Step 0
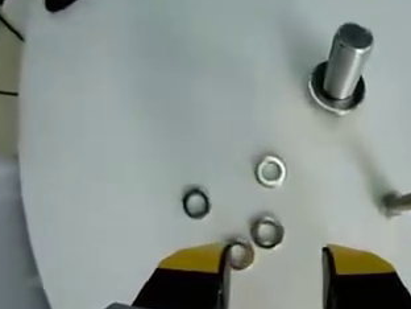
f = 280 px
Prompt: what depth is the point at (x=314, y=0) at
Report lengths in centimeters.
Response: ~18.7 cm.

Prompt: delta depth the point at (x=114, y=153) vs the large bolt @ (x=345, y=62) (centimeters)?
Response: ~8.6 cm.

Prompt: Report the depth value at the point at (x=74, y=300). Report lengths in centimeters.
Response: ~18.2 cm.

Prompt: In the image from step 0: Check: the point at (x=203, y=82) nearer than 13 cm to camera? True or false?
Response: False.

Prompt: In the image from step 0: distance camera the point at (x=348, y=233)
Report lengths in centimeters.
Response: ~14.4 cm.

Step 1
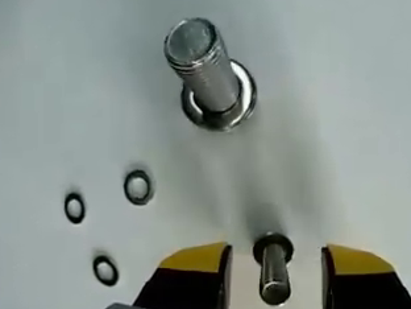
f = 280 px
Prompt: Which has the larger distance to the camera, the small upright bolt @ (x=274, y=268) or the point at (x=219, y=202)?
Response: The point at (x=219, y=202).

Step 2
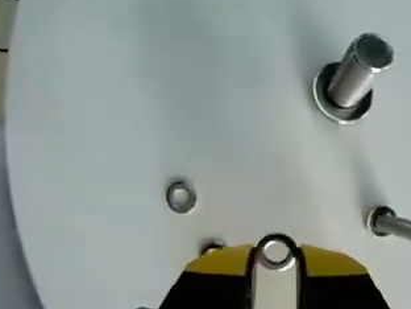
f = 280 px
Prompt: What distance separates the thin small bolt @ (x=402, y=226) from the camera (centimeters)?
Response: ~10.3 cm.

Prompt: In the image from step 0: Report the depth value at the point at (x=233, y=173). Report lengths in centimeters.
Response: ~17.1 cm.

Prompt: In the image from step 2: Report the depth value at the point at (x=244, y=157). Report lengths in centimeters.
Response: ~16.3 cm.

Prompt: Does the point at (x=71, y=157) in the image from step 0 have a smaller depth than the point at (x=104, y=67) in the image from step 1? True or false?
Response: False.

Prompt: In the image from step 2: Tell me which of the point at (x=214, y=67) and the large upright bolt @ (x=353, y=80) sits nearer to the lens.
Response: The large upright bolt @ (x=353, y=80).

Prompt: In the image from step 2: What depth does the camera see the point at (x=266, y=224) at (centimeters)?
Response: ~15.6 cm.

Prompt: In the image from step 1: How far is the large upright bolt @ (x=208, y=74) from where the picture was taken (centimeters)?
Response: ~9.0 cm.

